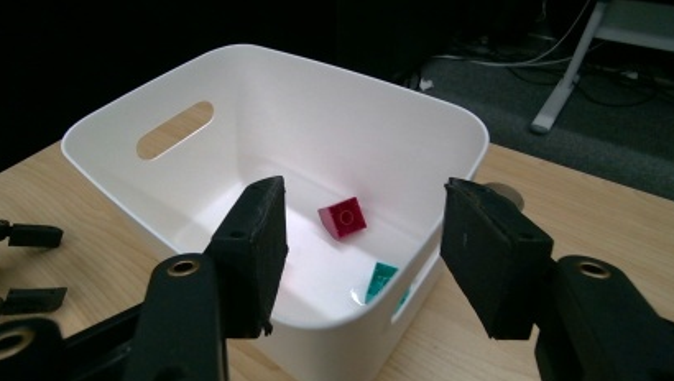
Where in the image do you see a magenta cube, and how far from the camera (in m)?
[342,219], 0.338 m

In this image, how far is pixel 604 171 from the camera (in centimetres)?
128.0

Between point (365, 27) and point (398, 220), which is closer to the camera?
point (398, 220)

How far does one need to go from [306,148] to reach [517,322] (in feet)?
1.02

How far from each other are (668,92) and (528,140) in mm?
746

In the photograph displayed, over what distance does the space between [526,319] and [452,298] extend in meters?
0.24

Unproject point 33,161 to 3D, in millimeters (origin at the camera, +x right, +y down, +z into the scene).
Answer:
(-409, -39, 476)

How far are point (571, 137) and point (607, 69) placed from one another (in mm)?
599

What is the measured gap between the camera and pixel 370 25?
4.563 feet

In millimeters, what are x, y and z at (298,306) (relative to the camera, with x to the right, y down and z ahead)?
(-33, 99, 303)

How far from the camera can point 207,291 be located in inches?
2.45

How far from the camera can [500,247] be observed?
75 millimetres

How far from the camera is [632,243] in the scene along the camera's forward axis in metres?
0.33

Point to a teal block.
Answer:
[380, 281]

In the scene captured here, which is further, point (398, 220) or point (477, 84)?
point (477, 84)

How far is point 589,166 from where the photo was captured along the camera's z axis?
1301 mm

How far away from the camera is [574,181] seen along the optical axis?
38.2 centimetres

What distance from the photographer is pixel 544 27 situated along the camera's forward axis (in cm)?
184.7
